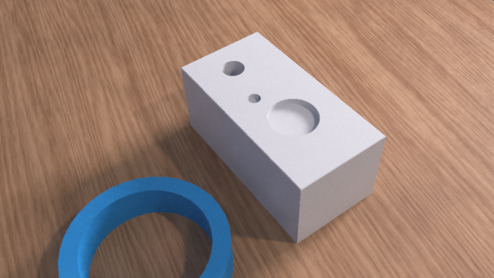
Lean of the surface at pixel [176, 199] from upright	0°
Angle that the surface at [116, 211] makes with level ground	90°
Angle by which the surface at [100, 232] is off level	90°
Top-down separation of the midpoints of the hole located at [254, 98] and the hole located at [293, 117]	3 centimeters
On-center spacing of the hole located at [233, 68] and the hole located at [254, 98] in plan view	3 centimeters
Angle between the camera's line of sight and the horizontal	48°
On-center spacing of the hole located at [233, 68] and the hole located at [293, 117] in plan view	6 centimeters
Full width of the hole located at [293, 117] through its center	3 centimeters
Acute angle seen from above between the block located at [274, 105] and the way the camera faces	33°
